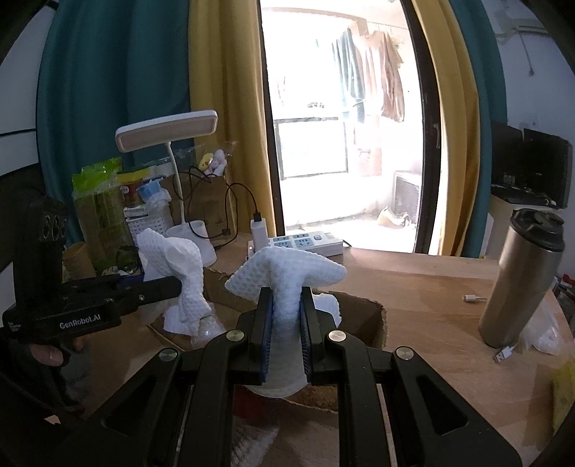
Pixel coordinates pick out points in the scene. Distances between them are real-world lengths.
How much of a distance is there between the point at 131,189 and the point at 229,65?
16.28 inches

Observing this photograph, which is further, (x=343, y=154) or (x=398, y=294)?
(x=343, y=154)

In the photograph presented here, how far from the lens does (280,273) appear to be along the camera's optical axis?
0.111m

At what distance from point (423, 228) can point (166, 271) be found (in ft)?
4.149

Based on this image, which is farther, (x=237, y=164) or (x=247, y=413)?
(x=237, y=164)

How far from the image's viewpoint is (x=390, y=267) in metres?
0.368

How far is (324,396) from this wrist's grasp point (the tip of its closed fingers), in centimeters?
11.1

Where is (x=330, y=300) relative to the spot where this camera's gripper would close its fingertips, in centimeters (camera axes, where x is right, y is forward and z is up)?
(3.1, 1.9, -0.9)

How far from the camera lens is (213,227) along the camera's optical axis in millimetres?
528

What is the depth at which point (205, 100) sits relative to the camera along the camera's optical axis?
19.28 inches

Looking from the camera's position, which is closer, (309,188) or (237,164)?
(237,164)

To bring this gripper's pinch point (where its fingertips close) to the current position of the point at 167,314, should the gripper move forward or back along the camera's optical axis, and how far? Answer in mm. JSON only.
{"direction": "forward", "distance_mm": 51}

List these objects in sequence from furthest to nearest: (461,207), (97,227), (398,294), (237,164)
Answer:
(461,207), (237,164), (97,227), (398,294)

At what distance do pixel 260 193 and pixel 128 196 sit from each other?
0.344 meters

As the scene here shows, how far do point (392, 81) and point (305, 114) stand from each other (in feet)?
2.249

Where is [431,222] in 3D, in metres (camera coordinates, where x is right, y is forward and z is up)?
(0.823, 1.040, 0.068)

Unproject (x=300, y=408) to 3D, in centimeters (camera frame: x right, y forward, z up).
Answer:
(1.2, 12.6, -12.7)

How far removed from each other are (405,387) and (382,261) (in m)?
0.372

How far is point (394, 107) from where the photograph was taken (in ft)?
3.932

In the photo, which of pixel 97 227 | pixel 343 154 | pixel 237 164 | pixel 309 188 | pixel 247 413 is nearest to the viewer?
pixel 247 413

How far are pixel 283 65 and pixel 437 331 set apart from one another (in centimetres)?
166.6

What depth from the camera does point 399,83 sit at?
109.0cm

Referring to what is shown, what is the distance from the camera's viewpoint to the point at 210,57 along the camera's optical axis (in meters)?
0.439

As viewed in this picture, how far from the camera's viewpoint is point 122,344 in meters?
0.243

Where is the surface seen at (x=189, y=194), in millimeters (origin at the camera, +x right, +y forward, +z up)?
(-203, 442, 87)

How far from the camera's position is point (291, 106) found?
4.532 feet

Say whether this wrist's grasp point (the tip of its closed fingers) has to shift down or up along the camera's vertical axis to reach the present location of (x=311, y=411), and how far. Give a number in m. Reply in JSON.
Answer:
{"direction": "down", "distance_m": 0.092}
